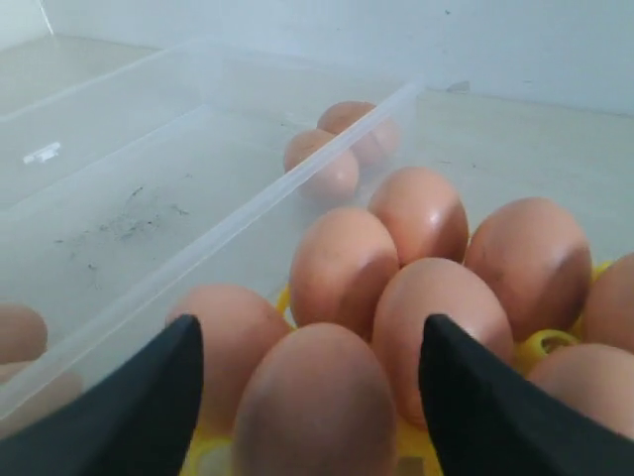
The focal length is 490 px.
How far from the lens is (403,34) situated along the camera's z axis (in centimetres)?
43.1

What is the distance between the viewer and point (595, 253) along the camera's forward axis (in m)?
0.25

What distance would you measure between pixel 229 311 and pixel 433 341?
0.241ft

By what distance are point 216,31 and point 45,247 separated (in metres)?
0.37

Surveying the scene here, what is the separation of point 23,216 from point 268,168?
0.18 m

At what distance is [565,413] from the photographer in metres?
0.08

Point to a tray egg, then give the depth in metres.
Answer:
(314,398), 0.110 metres

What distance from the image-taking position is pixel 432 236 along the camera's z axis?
0.640 ft

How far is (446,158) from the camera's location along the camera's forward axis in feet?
1.13

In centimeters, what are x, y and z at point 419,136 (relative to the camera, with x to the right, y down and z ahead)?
(8.0, -6.3, 37.5)

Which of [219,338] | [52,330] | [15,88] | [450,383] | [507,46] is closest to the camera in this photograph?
[450,383]

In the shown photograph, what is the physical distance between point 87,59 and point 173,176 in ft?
1.51

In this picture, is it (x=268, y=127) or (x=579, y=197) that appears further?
(x=268, y=127)

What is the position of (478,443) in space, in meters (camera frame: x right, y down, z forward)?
(0.028, 0.039, 0.085)

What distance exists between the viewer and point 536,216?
179mm

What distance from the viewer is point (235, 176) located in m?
0.36

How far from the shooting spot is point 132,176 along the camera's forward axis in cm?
38.1

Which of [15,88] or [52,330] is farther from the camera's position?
[15,88]
